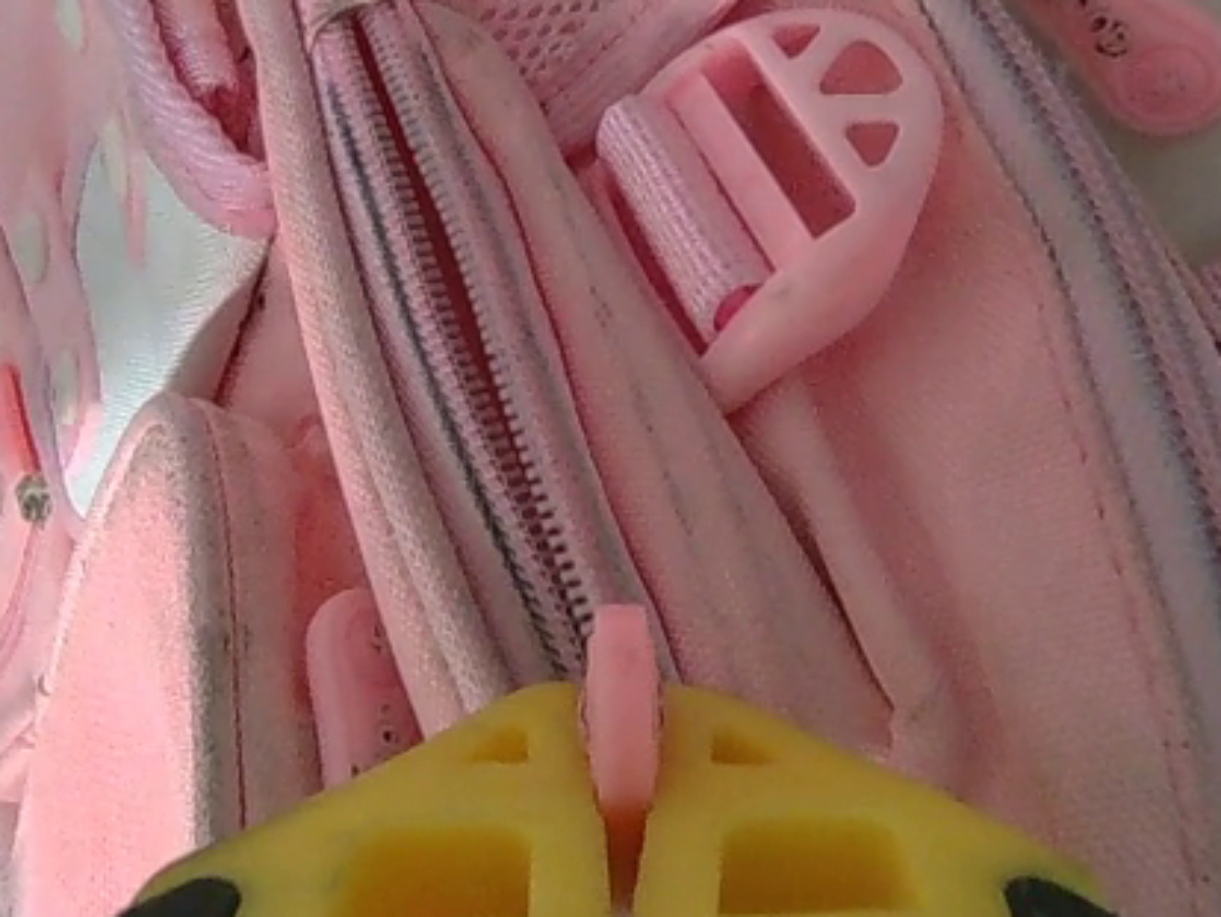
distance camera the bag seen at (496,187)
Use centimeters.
around 11.8 centimeters
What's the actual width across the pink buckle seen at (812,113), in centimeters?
around 3.2 centimeters
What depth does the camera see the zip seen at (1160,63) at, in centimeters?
around 12.4 centimeters
